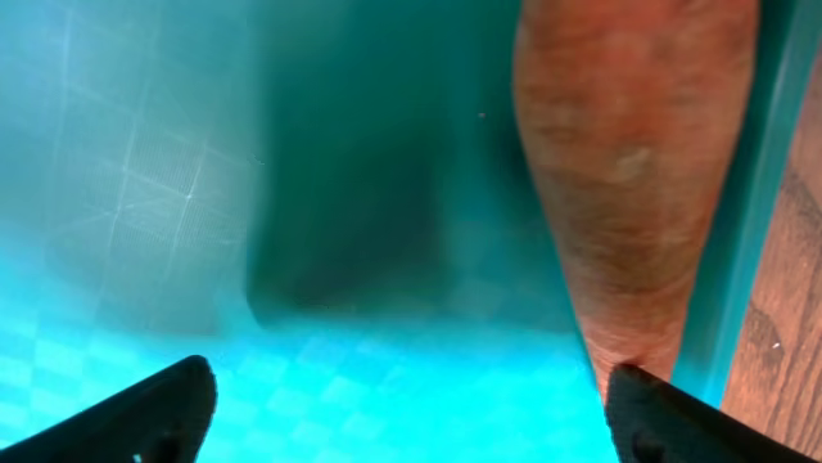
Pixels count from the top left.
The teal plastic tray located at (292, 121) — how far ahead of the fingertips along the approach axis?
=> Roughly 0.9 centimeters ahead of the tips.
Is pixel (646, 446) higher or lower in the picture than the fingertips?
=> Pixel (646, 446) is lower in the picture.
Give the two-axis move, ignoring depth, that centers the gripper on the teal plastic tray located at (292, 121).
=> 2.2 centimeters to the left and 5.6 centimeters up in the gripper's frame.
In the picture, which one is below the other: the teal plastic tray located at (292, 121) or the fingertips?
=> In the picture, the fingertips are below the teal plastic tray located at (292, 121).
